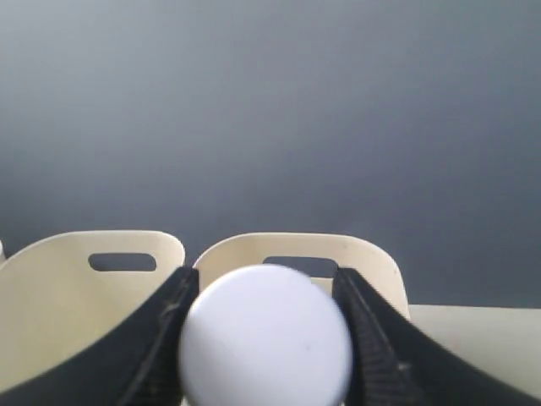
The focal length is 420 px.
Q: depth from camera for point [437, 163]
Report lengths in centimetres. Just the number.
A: 73.5
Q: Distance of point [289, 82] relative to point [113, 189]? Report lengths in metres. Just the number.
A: 0.432
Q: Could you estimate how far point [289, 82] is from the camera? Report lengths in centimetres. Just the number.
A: 70.0
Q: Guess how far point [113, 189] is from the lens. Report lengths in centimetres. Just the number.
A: 86.6
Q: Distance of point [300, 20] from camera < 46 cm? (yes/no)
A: no
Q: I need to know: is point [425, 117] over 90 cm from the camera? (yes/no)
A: no
